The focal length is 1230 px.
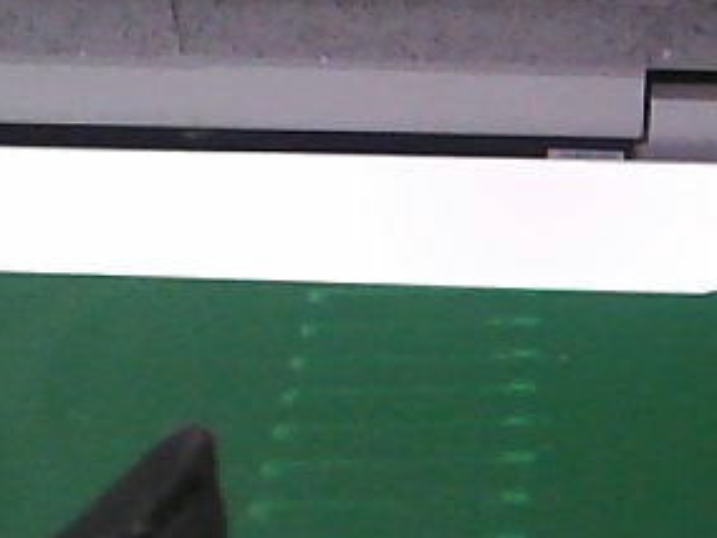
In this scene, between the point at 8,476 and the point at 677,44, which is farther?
the point at 677,44

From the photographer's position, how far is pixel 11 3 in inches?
23.46

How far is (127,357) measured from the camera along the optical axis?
429 millimetres

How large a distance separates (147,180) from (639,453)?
33.3 cm

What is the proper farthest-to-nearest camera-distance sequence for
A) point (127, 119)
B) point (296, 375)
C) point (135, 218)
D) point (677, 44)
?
point (127, 119), point (135, 218), point (677, 44), point (296, 375)

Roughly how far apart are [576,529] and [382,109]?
30.8 cm

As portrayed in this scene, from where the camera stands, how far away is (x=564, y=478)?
1.204 feet

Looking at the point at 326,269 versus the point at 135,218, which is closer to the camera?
the point at 326,269

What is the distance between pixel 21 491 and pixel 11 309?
8.4cm

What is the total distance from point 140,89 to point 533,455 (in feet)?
1.107

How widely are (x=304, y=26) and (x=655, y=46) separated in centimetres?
16.3

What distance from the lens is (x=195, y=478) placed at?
0.106 m

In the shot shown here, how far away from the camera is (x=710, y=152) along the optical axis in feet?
1.956

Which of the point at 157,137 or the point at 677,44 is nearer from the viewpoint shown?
the point at 677,44

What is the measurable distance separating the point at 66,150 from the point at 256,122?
0.101 m

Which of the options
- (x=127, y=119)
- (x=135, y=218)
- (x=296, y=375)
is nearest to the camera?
(x=296, y=375)

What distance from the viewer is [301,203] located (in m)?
0.601

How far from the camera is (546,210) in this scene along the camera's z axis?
57.8 centimetres

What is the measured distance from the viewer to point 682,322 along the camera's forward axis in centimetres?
40.8

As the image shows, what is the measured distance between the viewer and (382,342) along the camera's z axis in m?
0.419

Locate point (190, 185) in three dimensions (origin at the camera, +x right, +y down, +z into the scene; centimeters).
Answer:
(-8.1, -4.1, 62.0)

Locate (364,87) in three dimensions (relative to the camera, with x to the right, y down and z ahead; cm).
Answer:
(0.3, -8.9, 60.8)

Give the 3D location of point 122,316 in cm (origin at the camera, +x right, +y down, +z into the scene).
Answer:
(-8.0, 1.6, 44.4)
